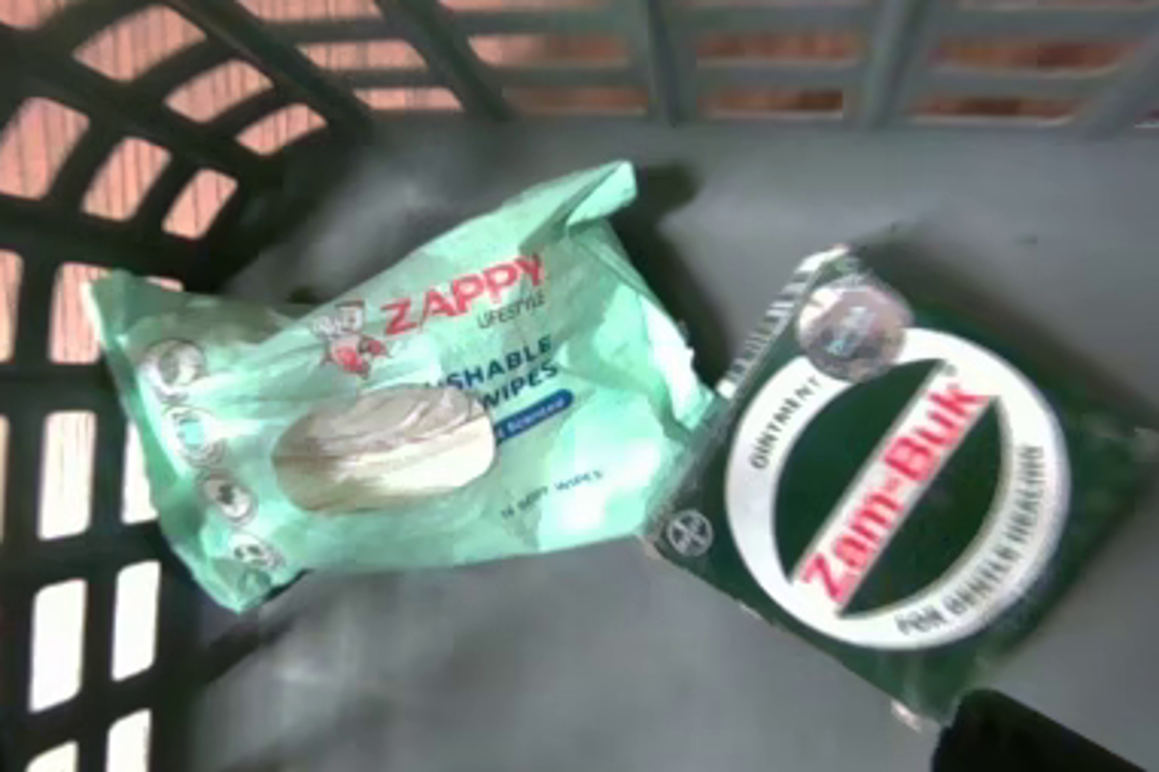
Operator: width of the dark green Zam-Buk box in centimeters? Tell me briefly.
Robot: Approximately 6.7 centimeters.
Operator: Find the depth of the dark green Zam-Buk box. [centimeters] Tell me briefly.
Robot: Depth: 16.8 centimeters.
